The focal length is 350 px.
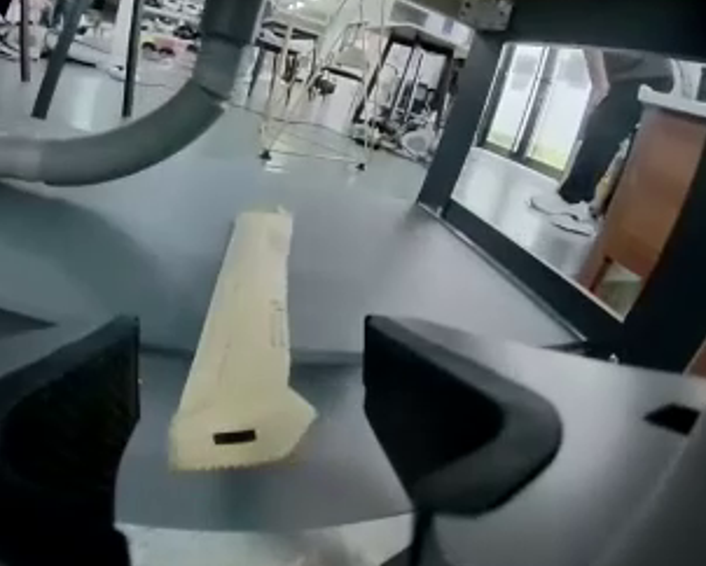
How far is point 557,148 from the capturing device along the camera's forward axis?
403.6 centimetres

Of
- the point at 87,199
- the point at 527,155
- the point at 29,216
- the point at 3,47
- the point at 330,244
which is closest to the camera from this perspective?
the point at 29,216

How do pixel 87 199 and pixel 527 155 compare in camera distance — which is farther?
pixel 527 155

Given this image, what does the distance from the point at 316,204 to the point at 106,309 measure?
25.0 centimetres

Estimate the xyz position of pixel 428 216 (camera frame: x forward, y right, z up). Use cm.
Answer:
(45.9, 9.9, 8.1)

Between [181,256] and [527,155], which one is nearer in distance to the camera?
[181,256]

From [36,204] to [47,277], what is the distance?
7.5cm

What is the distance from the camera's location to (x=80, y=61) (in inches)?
47.54

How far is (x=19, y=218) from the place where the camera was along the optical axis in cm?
14.7

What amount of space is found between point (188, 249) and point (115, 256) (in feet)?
0.153

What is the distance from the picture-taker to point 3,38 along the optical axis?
80.6cm

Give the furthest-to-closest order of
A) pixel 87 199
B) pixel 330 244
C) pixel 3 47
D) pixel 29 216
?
pixel 3 47 > pixel 330 244 > pixel 87 199 > pixel 29 216

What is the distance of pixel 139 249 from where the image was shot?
183mm

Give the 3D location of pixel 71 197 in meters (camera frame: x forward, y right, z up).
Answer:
(0.187, -0.189, 0.046)

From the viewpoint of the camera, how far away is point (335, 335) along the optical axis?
0.200m

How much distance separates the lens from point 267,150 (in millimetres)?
896

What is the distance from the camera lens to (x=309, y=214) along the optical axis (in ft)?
1.079

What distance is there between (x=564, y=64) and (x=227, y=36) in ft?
17.121

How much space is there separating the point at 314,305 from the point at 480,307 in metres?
0.143

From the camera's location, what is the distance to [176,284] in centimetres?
17.6

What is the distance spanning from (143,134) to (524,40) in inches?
16.87

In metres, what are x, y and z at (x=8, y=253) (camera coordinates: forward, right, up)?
(0.128, -0.170, 0.000)

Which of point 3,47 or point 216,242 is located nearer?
point 216,242
